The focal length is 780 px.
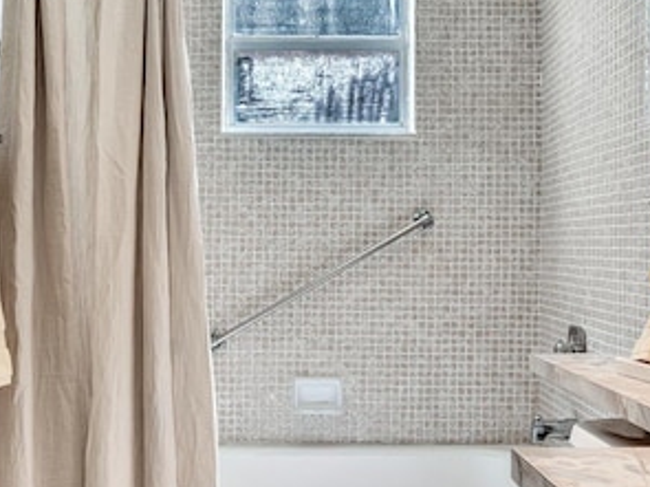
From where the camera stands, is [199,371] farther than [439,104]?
No

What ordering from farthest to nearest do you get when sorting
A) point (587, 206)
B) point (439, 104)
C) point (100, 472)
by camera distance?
point (439, 104)
point (587, 206)
point (100, 472)

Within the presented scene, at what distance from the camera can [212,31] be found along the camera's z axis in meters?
2.69

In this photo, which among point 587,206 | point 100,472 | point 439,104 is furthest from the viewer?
point 439,104

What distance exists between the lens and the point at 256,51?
273 cm

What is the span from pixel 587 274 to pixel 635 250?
321mm

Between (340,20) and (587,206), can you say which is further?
(340,20)

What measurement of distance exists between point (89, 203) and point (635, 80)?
134 cm

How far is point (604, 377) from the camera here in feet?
4.59

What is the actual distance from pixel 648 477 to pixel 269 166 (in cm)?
206

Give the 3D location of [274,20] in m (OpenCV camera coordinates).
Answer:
(-0.18, -0.77, 2.75)

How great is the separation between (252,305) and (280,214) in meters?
0.32

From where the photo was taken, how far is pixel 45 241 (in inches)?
66.2

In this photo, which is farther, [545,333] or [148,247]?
[545,333]

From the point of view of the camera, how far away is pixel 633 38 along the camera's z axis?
6.45ft

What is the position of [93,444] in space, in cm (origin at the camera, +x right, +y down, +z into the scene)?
(-49, 42, 162)

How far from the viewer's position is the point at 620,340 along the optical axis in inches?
79.8

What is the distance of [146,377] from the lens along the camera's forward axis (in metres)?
1.66

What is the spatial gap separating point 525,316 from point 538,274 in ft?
0.49

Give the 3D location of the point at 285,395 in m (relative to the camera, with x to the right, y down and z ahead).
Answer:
(-0.14, 0.52, 2.64)

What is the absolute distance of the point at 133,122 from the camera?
66.2 inches

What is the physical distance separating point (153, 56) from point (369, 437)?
5.01ft

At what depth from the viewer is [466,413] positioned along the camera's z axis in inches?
105
